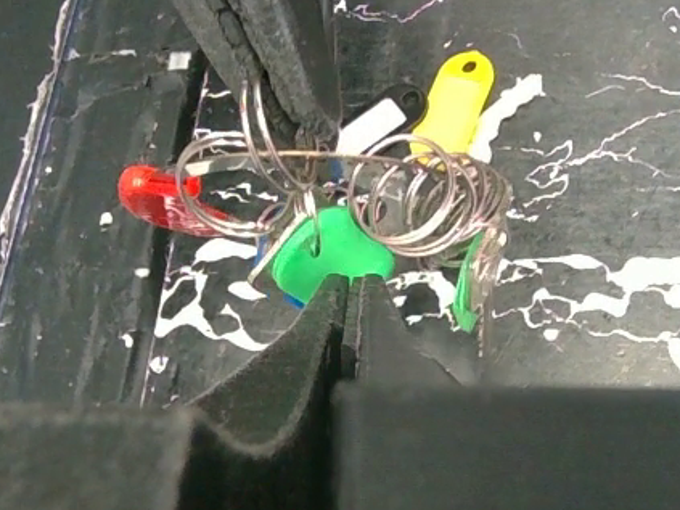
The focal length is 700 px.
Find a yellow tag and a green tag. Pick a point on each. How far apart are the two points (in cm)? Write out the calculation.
Yellow tag: at (463, 79), depth ~ 26.2 cm
Green tag: at (349, 255), depth ~ 13.8 cm
Difference in the image plane ~ 6.8 cm
Depth difference = 26.2 - 13.8 = 12.4 cm
Distance = sqrt(difference in the image plane**2 + depth difference**2) = sqrt(6.8**2 + 12.4**2) = 14.1 cm
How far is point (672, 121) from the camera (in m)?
0.248
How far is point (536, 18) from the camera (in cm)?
27.2
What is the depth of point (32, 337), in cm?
27.3
